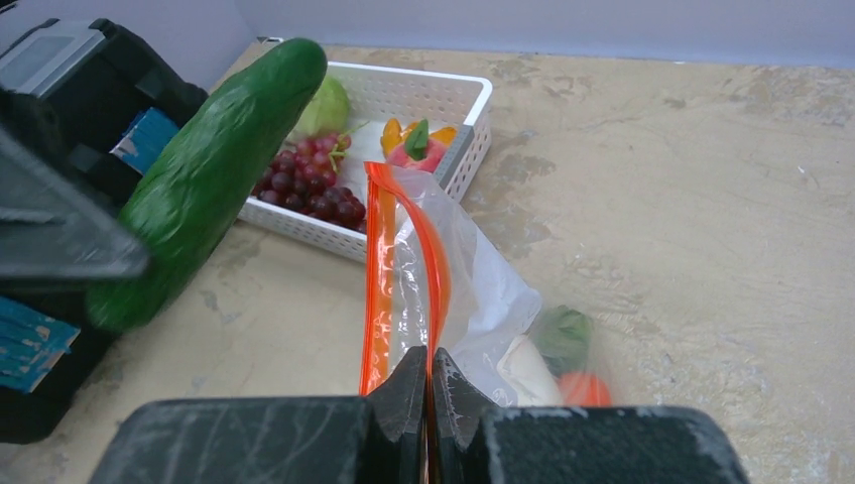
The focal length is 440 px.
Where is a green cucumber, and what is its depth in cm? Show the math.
Pixel: (179, 212)
Edge pixels: (98, 326), (303, 39)
Span in pixels = sqrt((303 - 98)^2 + (326 - 39)^2) = 353 px
True span: about 16.7 cm
Depth = focal length * true span / span in pixels = 440 * 16.7 / 353 = 20.8 cm
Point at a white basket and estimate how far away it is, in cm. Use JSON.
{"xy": [407, 95], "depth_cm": 50.0}
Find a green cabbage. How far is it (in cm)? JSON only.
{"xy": [322, 121], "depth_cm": 49.7}
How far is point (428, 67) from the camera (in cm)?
61.6
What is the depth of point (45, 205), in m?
0.17
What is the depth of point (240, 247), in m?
0.52
